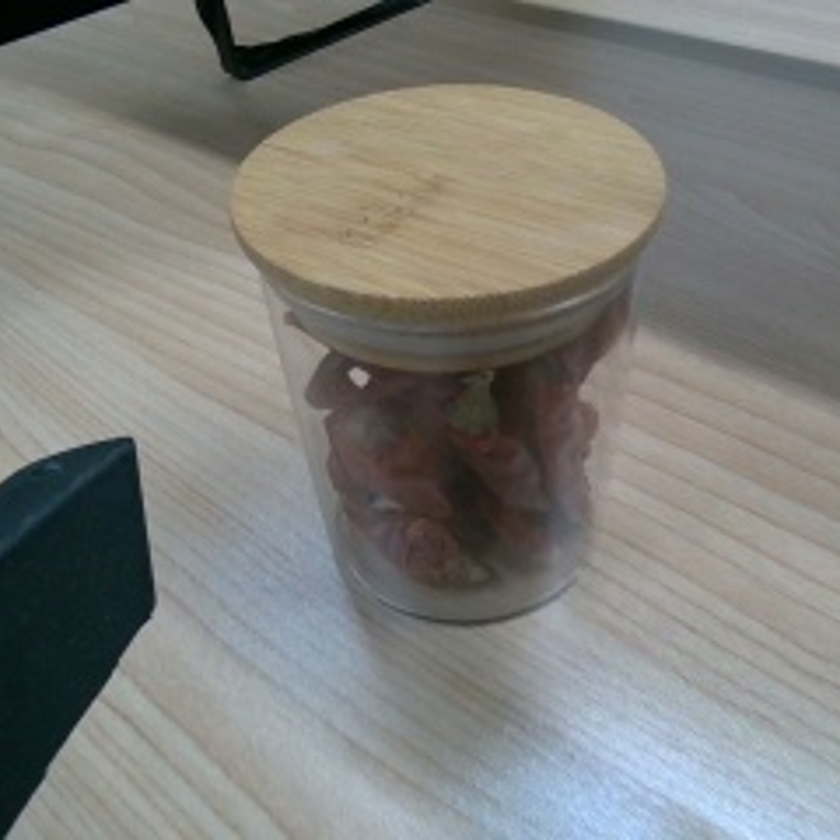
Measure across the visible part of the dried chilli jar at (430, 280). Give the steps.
True size: about 10.0 cm
Edge pixels: (364, 590), (472, 87)
Size in the image = sqrt((472 - 364)^2 + (590 - 87)^2) = 514 px
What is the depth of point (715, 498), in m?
0.178
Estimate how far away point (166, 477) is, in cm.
19.1
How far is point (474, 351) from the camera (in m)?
0.107
